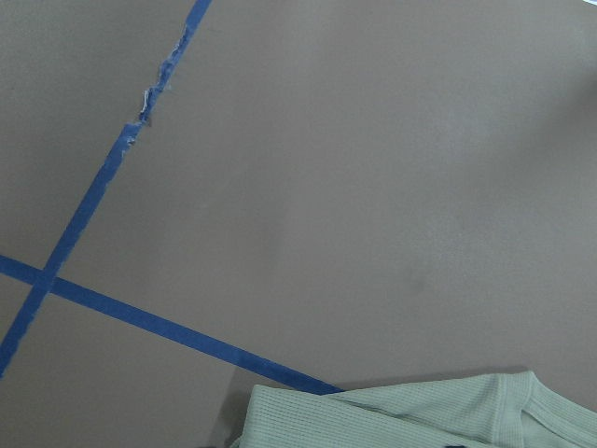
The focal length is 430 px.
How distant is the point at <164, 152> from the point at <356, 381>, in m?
~0.196 m
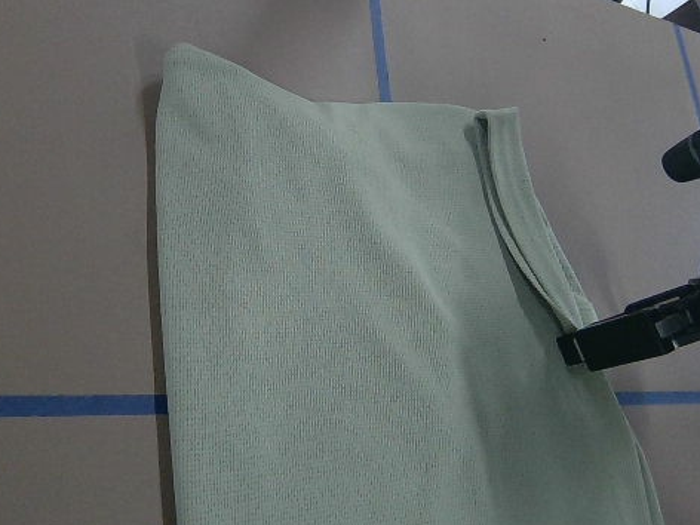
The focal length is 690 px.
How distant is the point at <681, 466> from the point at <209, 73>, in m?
~0.456 m
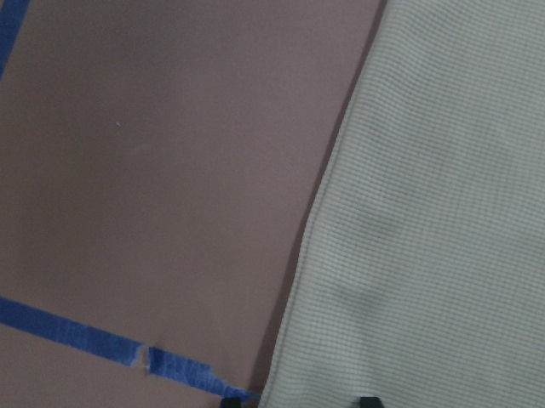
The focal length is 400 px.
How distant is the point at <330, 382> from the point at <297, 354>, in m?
~0.017 m
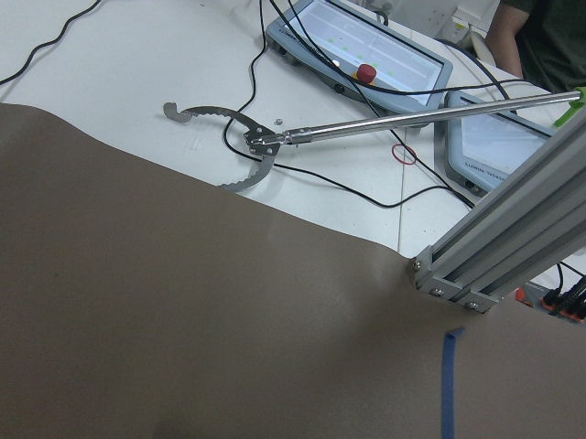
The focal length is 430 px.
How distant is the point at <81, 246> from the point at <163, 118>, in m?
~0.283 m
